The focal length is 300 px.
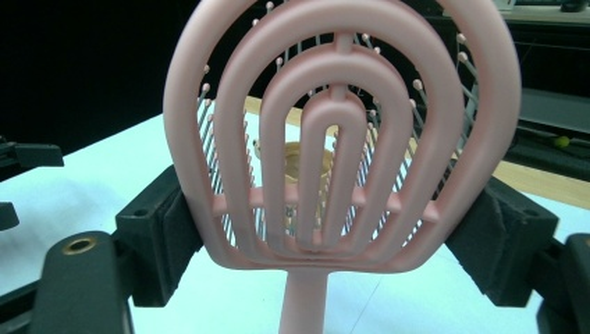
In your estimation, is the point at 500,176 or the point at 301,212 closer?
the point at 301,212

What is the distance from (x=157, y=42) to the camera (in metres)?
1.28

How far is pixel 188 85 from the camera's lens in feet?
0.21

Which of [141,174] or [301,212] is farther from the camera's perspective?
[141,174]

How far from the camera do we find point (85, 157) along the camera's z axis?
0.49 meters

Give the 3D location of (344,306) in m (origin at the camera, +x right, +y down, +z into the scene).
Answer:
(0.043, 0.120, 0.258)

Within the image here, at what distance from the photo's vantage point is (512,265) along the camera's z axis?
69mm

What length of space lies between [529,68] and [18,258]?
1782 millimetres

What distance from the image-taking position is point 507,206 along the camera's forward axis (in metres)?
0.07

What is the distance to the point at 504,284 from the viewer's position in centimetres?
7.1

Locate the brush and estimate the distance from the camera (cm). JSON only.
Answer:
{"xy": [341, 139], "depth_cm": 6.8}

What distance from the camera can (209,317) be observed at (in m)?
0.26

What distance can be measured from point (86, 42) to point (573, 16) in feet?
5.16

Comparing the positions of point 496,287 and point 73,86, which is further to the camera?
point 73,86

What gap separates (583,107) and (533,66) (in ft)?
0.85

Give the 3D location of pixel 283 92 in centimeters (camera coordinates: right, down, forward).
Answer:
(-0.2, -1.5, 6.3)

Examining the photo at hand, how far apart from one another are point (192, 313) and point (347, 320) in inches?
5.20

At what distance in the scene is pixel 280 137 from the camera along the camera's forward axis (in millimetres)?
68
